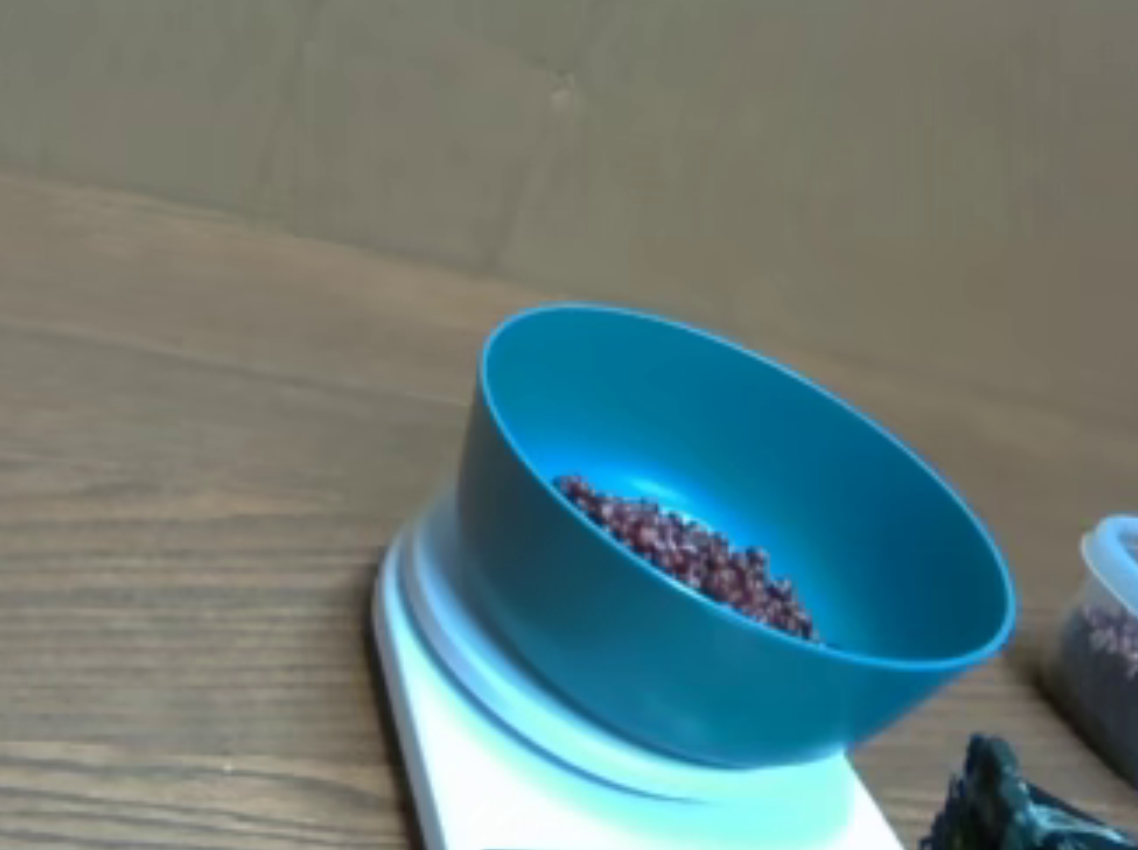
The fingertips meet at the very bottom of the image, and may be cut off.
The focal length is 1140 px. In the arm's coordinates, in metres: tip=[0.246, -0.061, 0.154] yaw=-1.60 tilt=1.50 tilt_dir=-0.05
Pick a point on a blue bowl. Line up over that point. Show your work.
Blue bowl: at (635, 404)
Where the gripper would land: below the image
Error right in the image ≈ 0.118 m
Error up in the image ≈ 0.294 m
Image right, in the arm's axes = (cos(yaw), sin(yaw)) = (cos(-1.60), sin(-1.60)) = (-0.029, -1.000)
Image up, in the arm's axes = (-sin(yaw), cos(yaw)) = (1.000, -0.029)
Move = error right × image right + error up × image up = 0.118 × (-0.029, -1.000) + 0.294 × (1.000, -0.029) = (0.291, -0.127) m
Target = tip + move = (0.246, -0.061) + (0.291, -0.127) = (0.537, -0.188) m
Distance to move = √(0.291² + (-0.127)²) = 0.318 m
Lined up already (within 0.02 m)? 0.318 ≥ 0.02, so no
